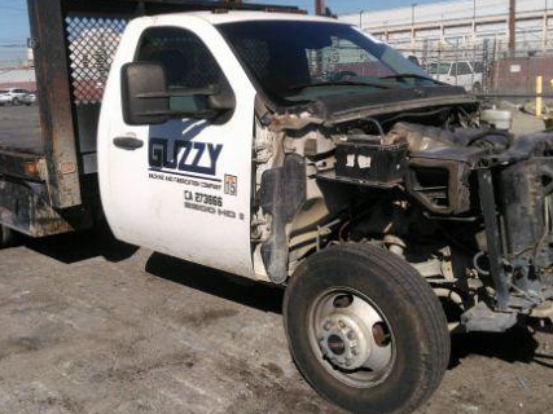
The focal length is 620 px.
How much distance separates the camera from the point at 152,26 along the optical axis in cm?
416

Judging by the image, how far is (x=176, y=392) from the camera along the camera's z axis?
355 cm

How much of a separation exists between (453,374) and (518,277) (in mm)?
982

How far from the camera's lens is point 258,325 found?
444cm

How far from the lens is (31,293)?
206 inches

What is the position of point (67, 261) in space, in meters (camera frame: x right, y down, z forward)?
(-2.05, 0.54, 6.12)

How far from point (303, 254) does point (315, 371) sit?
0.70 m

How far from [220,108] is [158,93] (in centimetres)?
39

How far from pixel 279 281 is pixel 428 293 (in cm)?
90

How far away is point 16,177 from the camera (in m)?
5.10

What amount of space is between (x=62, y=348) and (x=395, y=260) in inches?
92.3

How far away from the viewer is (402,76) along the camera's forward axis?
4254 mm

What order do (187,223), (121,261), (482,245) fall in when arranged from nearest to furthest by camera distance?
(482,245), (187,223), (121,261)

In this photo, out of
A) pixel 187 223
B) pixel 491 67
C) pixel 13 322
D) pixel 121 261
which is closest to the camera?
pixel 187 223

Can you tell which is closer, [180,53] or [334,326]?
[334,326]

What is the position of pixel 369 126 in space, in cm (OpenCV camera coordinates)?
(51, -45, 346)

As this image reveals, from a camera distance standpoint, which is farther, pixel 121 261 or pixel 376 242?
pixel 121 261

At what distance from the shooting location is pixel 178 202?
389 cm

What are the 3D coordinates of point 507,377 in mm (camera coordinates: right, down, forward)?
(1316, 970, 3682)

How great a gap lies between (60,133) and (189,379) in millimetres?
1990

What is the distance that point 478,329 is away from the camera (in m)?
3.31

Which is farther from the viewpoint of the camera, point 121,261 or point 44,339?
point 121,261

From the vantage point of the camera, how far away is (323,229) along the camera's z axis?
3.72 meters
